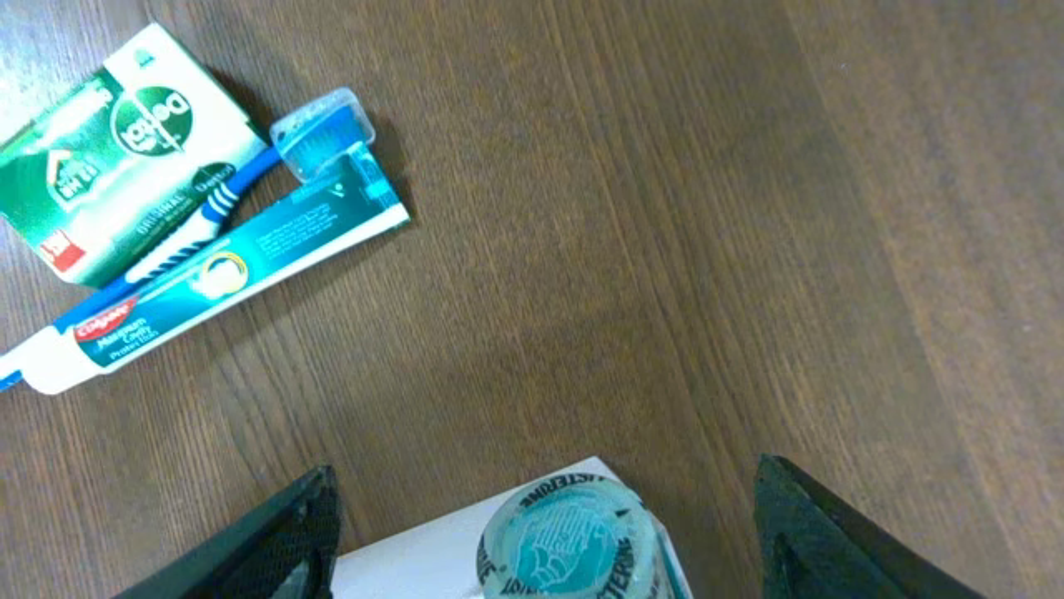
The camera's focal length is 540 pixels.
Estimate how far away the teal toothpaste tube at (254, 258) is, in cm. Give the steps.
Actual span ~ 14.5 cm
Opposite edges: (35, 387), (387, 181)
Span in the image = sqrt((387 - 35)**2 + (387 - 181)**2) = 408 px
Depth = focal length * actual span / span in the image = 540 * 14.5 / 408 = 19.2 cm
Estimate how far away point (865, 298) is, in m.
0.227
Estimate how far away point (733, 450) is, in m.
0.215
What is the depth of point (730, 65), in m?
0.238
